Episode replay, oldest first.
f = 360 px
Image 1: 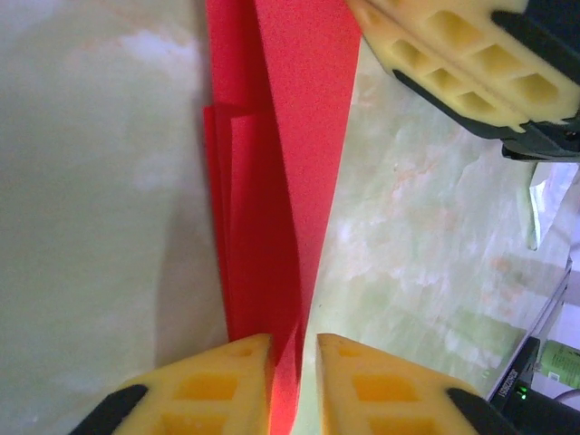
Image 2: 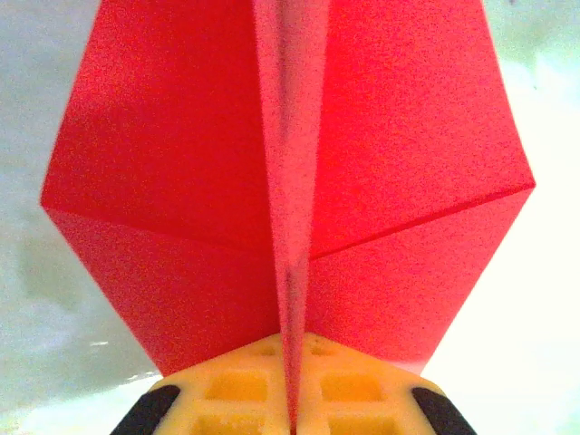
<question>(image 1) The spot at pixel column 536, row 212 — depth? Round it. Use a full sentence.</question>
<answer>Along the camera's viewing axis, the spot at pixel column 536, row 212 is 28 centimeters out.</answer>
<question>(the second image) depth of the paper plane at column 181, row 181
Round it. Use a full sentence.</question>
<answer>From the lens, the paper plane at column 181, row 181 is about 7 centimeters away.</answer>
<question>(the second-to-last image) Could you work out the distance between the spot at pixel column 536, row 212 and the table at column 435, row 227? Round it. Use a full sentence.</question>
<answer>The straight-line distance between the spot at pixel column 536, row 212 and the table at column 435, row 227 is 17 centimeters.</answer>
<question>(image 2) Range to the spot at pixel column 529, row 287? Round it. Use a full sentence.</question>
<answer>The z-distance from the camera to the spot at pixel column 529, row 287 is 13 centimeters.</answer>
